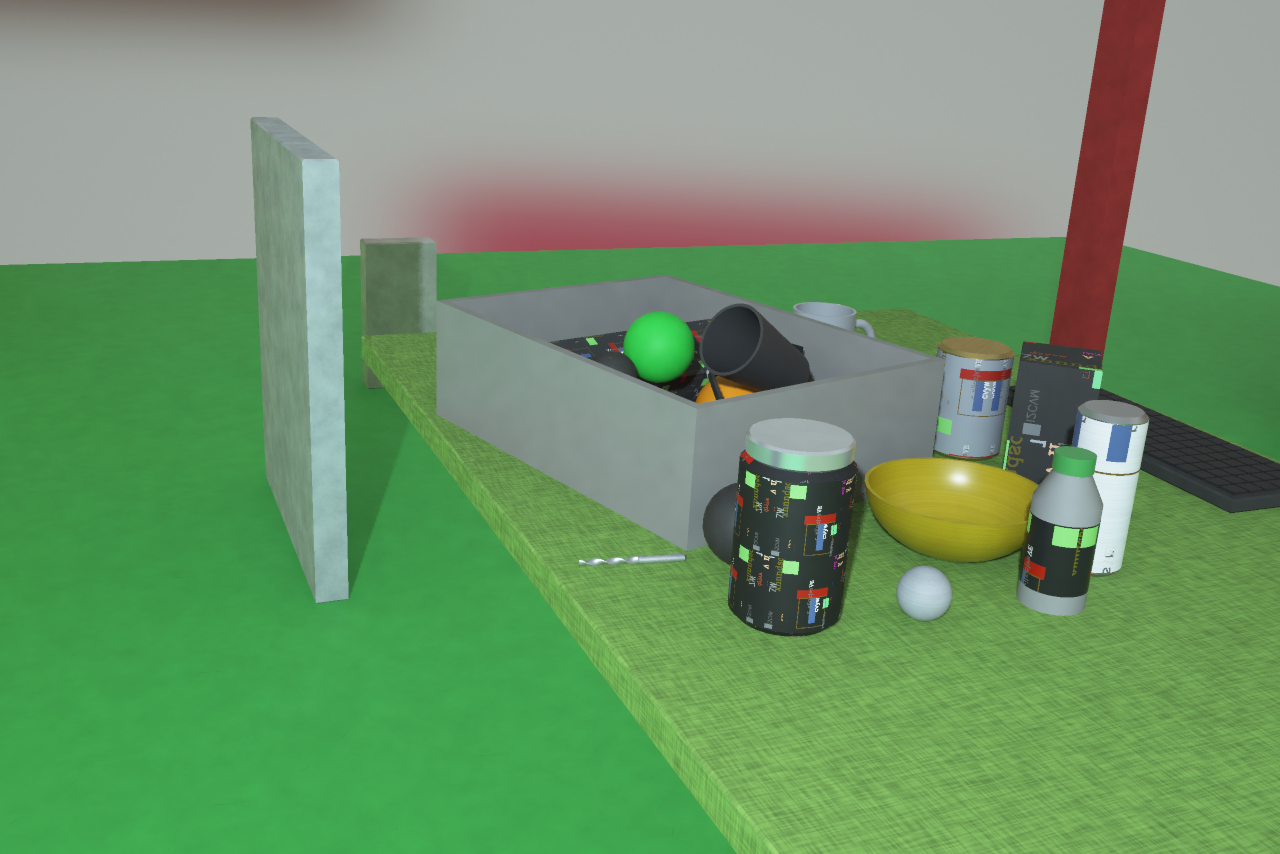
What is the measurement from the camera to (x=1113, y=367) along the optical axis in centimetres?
437.9

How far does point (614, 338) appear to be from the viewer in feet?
4.104

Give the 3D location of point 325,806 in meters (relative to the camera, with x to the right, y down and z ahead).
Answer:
(-0.449, 0.542, 1.818)

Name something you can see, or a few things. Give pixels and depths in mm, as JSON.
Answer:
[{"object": "ball", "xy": [659, 346], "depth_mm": 1157}]

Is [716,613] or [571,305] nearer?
[716,613]

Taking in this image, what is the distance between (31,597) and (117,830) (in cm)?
79.0

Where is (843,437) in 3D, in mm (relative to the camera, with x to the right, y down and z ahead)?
(141, 7, 879)

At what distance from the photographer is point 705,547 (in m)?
1.029

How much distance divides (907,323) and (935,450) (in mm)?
568

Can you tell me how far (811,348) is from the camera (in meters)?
1.281

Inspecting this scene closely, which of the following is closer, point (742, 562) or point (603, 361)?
point (742, 562)

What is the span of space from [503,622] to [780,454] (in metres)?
1.603

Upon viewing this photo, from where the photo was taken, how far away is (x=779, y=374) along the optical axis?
1142 mm

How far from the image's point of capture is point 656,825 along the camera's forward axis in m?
1.817

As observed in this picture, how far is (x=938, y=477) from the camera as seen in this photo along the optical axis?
3.652 feet

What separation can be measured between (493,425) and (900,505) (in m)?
0.394

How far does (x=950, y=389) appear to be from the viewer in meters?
1.248

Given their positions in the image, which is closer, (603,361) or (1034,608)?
(1034,608)
